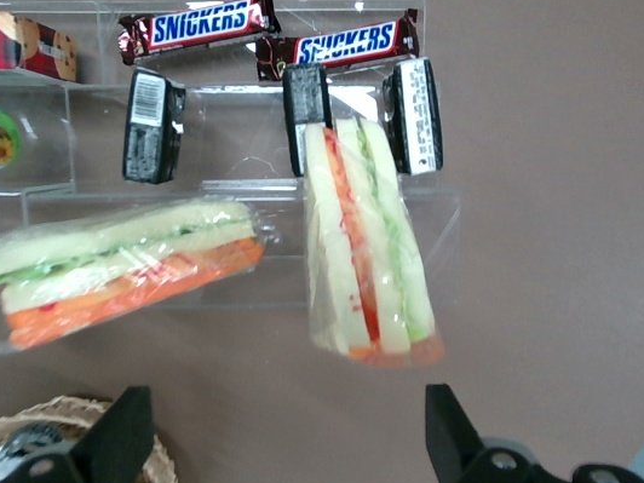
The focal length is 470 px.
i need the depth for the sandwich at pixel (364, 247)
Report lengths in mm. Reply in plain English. About 235 mm from the camera.
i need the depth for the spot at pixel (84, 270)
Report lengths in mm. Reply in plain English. About 228 mm from the camera.
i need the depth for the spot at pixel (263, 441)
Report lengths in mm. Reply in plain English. About 494 mm from the camera.
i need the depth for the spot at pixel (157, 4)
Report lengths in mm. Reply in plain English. About 424 mm from the camera.
